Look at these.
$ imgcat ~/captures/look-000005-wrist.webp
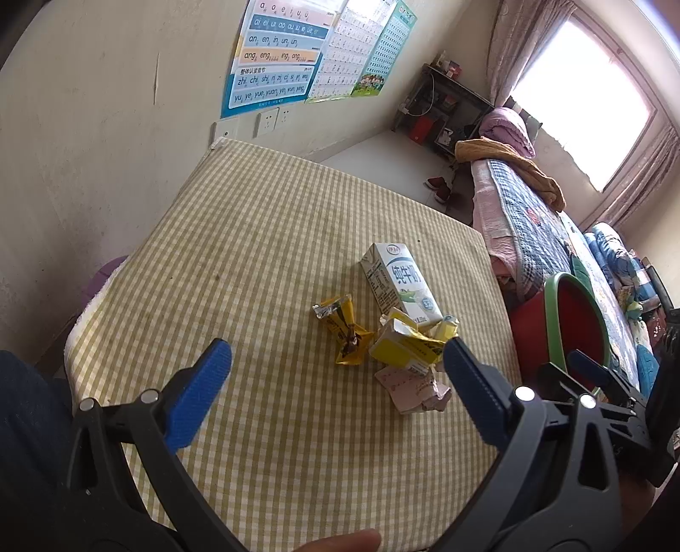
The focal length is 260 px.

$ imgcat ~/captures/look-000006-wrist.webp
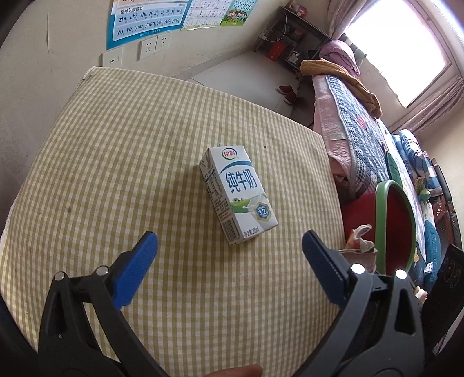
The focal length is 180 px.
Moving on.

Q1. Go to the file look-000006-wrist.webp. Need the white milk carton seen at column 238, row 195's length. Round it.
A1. End to end, the white milk carton seen at column 238, row 195 spans about 11cm.

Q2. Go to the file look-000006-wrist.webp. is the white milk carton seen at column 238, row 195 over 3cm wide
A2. yes

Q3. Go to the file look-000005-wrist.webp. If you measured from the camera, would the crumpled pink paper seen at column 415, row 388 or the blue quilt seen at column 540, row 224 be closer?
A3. Of the crumpled pink paper seen at column 415, row 388 and the blue quilt seen at column 540, row 224, the lower depth value goes to the crumpled pink paper.

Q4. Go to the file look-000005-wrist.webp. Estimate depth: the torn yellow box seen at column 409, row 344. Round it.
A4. Seen from the camera, the torn yellow box seen at column 409, row 344 lies at a depth of 22cm.

